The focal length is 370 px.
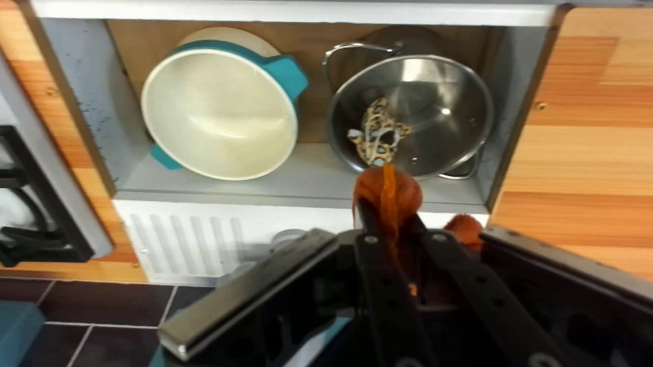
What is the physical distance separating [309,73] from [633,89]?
229 mm

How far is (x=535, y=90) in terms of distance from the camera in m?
0.242

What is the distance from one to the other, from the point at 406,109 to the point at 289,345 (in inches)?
10.30

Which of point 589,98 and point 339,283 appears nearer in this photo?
point 339,283

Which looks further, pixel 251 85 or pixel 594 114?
pixel 251 85

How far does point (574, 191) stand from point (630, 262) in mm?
108

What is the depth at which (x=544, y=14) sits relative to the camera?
224 millimetres

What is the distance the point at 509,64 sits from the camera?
278 millimetres

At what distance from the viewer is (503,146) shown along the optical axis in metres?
0.285

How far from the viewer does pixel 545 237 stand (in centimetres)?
30.8

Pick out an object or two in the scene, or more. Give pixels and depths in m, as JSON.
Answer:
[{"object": "steel pot", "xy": [444, 116], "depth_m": 0.322}, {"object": "orange-brown plush toy", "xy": [408, 188], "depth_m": 0.156}, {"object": "spotted toy", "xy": [380, 132], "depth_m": 0.324}]

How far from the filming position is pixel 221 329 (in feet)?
0.282

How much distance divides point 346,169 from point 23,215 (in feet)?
0.946

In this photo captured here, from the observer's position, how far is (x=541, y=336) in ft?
0.246

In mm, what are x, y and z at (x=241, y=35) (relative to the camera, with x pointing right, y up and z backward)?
(-63, 112, -282)

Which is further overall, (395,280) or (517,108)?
(517,108)

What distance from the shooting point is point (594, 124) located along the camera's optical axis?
0.246 metres

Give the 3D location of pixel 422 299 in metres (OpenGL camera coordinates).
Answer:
(0.032, -0.039, -0.126)
